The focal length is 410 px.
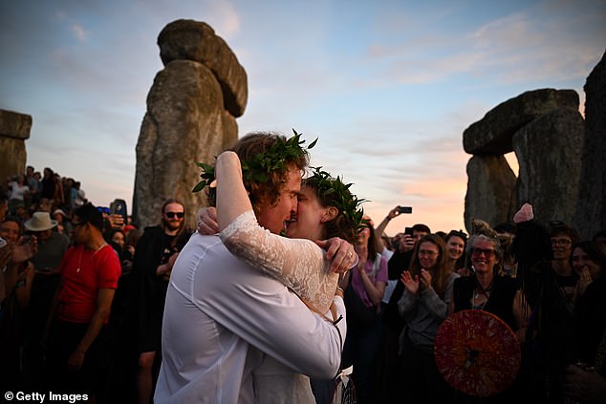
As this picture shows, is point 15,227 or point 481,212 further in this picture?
point 481,212

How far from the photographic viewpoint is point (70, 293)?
3.95 meters

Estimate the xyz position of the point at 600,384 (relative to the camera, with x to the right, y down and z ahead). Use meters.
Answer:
(1.71, 1.05, 2.33)

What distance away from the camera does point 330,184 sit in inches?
81.4

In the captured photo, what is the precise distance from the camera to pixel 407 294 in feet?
14.9

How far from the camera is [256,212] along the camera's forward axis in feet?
5.42

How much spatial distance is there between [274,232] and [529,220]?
2.10 meters

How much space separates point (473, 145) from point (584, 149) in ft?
17.3

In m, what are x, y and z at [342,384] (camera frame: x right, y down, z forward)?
(0.20, 0.91, 2.02)

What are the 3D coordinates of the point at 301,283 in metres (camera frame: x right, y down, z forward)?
(-0.01, 0.28, 1.42)

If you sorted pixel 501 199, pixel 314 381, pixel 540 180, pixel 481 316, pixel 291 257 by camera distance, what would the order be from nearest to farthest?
1. pixel 291 257
2. pixel 314 381
3. pixel 481 316
4. pixel 540 180
5. pixel 501 199

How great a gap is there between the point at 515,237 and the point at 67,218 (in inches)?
419

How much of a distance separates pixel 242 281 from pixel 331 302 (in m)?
0.40

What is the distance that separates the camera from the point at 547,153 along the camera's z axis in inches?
312

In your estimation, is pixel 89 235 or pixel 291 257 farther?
pixel 89 235

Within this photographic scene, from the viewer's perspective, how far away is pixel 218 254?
140cm

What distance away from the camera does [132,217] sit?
10.7m

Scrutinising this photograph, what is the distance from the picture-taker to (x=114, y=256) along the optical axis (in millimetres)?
4086

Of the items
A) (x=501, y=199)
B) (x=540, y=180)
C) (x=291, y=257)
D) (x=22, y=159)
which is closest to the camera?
(x=291, y=257)

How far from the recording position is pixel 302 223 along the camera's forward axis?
1.97 m

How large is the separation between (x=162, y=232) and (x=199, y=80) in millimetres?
7238

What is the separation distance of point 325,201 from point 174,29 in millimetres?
10732

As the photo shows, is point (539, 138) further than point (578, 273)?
Yes
